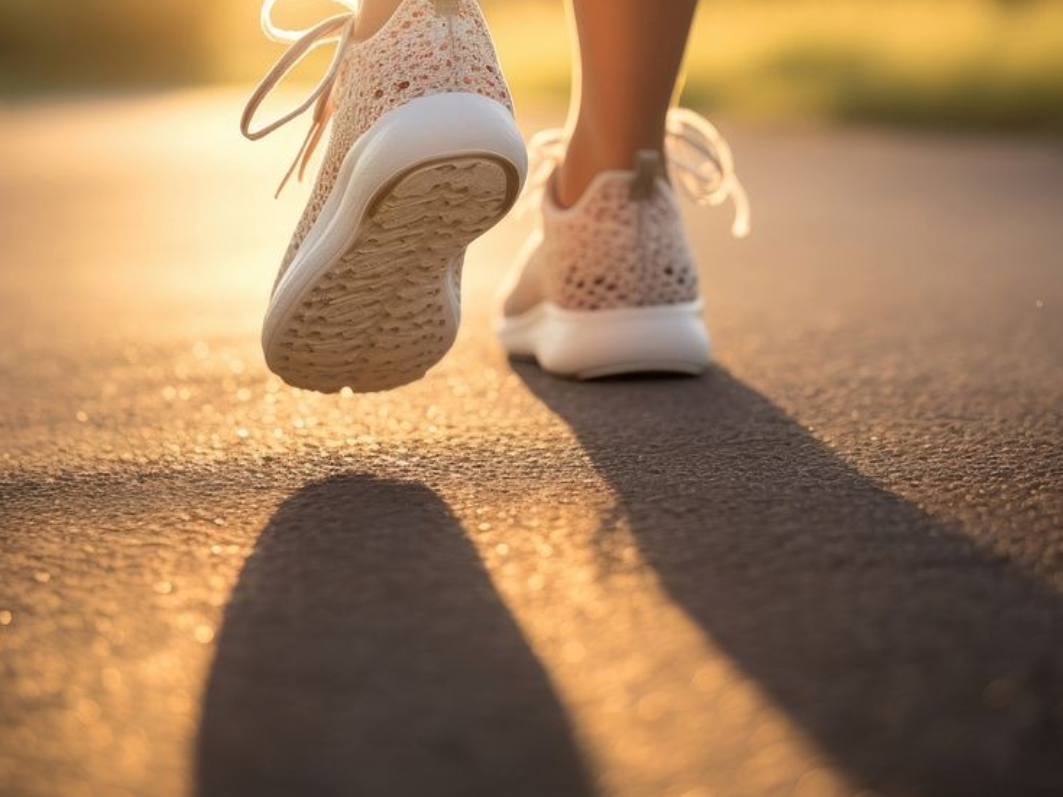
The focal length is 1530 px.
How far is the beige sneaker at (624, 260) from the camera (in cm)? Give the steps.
Edge pixels: (673, 108), (673, 375)
Real size parallel to the image plane ≈ 29.9 cm
Apparent size = 375 − 108 = 267 px
Depth = focal length × real size ÷ apparent size = 1530 × 29.9 ÷ 267 = 171.3 cm
